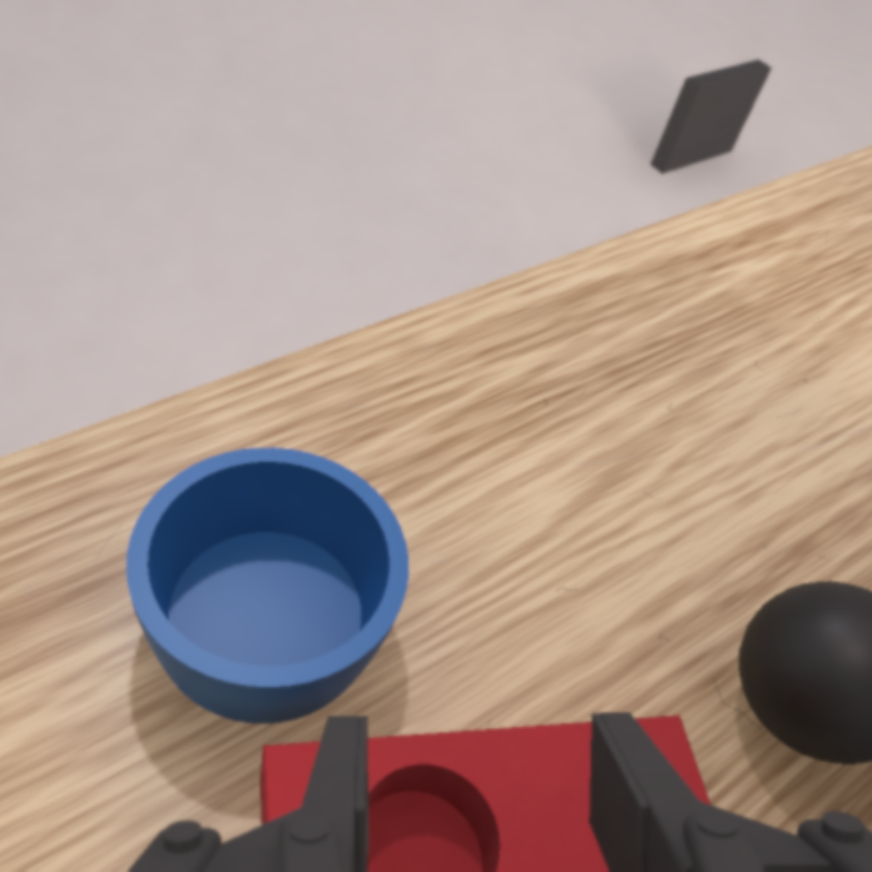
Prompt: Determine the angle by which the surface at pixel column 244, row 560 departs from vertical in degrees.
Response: 90

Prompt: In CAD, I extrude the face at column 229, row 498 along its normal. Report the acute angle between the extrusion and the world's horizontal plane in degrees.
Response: 8

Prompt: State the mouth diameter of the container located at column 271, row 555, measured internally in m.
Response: 0.051

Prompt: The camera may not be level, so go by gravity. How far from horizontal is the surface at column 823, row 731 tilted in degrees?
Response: 78

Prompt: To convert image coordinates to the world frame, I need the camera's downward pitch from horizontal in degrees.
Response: 48

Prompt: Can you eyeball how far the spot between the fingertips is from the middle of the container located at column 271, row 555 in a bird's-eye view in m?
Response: 0.064

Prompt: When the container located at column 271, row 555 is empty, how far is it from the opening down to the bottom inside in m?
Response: 0.024

